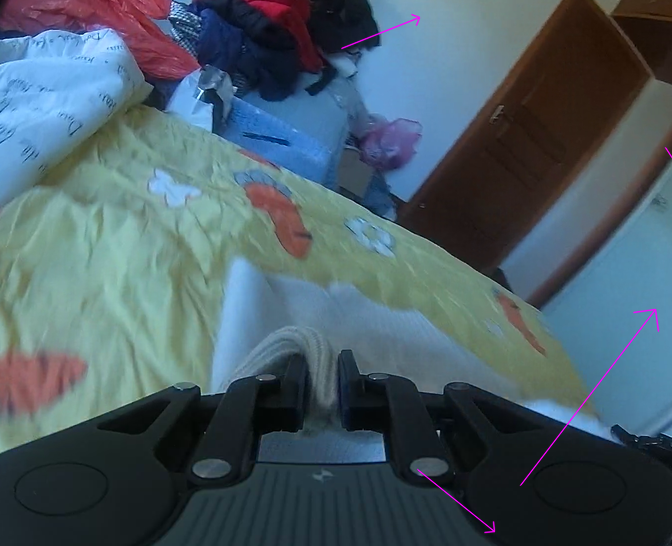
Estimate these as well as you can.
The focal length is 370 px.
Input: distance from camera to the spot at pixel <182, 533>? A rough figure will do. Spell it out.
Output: Four centimetres.
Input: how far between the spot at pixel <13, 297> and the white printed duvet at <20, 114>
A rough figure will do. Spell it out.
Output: Nineteen centimetres.
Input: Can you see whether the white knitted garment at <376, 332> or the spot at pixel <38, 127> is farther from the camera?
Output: The white knitted garment at <376, 332>.
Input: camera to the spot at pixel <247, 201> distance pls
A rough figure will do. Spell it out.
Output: Forty-five centimetres.
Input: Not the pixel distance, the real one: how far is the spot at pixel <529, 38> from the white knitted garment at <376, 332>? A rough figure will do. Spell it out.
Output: Two hundred twenty-nine centimetres.
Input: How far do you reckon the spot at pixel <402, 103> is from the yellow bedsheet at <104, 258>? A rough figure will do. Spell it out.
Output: Two hundred twelve centimetres.
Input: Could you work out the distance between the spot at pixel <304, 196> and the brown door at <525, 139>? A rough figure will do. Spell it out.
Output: Two hundred thirteen centimetres.
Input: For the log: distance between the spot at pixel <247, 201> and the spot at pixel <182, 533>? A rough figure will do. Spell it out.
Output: Forty-four centimetres.
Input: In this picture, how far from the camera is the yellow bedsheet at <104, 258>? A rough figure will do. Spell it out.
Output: Twenty-seven centimetres.
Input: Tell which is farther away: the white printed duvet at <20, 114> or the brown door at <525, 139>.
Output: The brown door.
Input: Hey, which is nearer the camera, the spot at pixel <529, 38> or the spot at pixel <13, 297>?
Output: The spot at pixel <13, 297>.
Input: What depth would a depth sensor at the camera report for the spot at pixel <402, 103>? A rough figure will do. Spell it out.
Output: Two hundred three centimetres.
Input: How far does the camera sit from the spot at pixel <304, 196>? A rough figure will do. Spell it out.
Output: Fifty-seven centimetres.
